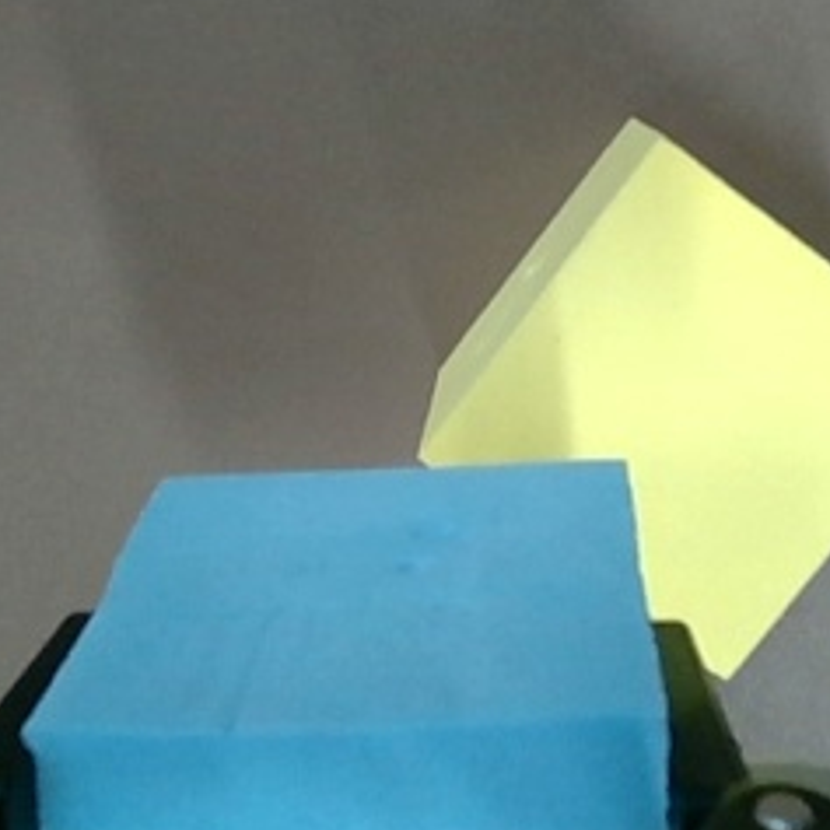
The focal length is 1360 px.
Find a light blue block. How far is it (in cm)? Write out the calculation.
Pixel: (351, 730)
Edges: (41, 772), (664, 749)
Span in pixels = sqrt((664 - 41)^2 + (772 - 749)^2) = 623 px
Physical span: about 5.6 cm
Depth = focal length * physical span / span in pixels = 1360 * 5.6 / 623 = 12.2 cm
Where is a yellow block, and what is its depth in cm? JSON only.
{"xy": [670, 334], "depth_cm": 20.6}
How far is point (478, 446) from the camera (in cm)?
21.0
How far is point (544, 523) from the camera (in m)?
0.153
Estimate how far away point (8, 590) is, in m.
0.278
